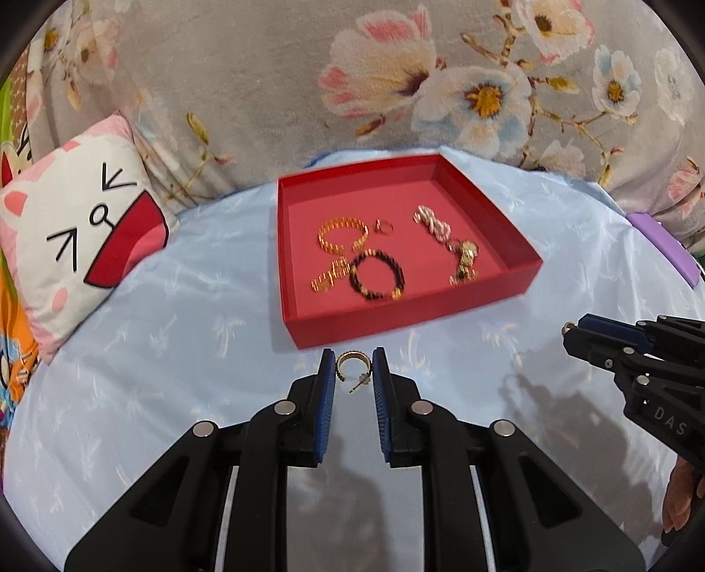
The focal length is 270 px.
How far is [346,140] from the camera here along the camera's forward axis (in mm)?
404

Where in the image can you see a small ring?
[383, 226]

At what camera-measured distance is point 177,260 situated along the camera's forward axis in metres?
0.320

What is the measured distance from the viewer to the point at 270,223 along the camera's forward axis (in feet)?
1.214

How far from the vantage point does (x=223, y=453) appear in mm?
63

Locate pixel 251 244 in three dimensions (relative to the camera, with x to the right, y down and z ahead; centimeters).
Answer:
(-13.6, -5.6, 34.2)

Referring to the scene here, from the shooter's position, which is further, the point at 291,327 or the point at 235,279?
the point at 235,279

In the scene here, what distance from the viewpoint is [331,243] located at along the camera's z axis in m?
0.317

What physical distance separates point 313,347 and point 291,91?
1.207 ft

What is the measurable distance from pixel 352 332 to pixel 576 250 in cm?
32.4

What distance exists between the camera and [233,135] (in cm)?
37.2

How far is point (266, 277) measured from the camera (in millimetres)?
297

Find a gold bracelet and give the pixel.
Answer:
(341, 235)

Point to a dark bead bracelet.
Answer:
(377, 276)

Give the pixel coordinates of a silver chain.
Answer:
[434, 222]

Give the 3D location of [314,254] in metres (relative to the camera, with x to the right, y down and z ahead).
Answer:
(-0.043, -0.036, 0.307)

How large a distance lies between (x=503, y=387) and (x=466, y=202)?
24.4 centimetres

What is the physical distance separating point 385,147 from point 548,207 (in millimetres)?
286

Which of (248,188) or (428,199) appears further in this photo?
(248,188)

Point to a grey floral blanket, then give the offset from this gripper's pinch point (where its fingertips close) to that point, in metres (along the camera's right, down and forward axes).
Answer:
(396, 79), offset (0.065, -0.340, 0.179)

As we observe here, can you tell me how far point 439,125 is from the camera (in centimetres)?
37.5

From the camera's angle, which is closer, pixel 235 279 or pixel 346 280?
pixel 346 280

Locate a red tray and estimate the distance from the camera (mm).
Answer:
(308,328), 203 mm
